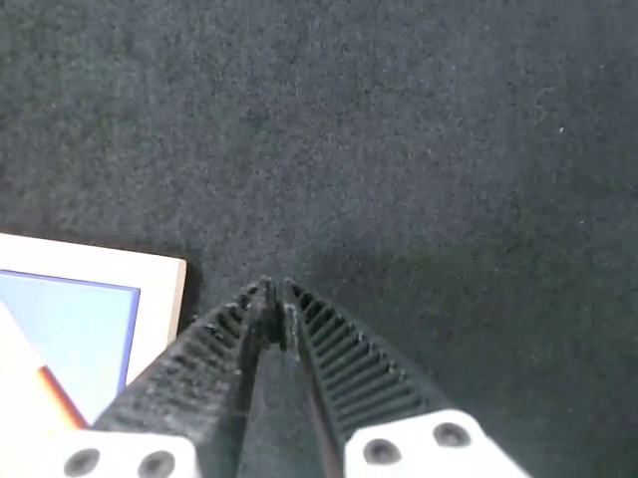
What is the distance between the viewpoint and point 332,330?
0.356ft

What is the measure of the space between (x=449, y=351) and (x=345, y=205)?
57mm

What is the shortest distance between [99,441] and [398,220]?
4.10 inches

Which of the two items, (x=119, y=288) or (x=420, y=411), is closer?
(x=420, y=411)

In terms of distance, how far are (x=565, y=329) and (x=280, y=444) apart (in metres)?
0.098

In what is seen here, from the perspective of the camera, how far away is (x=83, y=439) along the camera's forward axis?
7.6 centimetres

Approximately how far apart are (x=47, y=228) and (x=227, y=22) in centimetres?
9.1

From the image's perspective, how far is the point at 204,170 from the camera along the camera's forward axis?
150 mm

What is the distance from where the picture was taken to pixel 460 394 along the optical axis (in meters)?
0.143

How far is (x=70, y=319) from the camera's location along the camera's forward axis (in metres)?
0.142

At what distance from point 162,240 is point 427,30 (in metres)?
0.113

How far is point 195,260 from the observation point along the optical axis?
14.7 cm

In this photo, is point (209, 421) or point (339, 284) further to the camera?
point (339, 284)

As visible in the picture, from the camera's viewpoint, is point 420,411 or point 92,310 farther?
point 92,310

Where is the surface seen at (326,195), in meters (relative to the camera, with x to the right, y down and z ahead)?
(0.004, -0.012, 0.149)

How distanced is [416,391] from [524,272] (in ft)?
0.254

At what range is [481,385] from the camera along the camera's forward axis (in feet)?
0.471

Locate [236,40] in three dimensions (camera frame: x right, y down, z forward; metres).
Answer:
(-0.026, -0.065, 0.154)

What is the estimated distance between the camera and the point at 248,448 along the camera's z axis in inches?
5.61

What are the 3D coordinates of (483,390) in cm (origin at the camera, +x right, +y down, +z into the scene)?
(5.4, 5.0, 14.3)

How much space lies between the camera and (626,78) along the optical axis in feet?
0.501
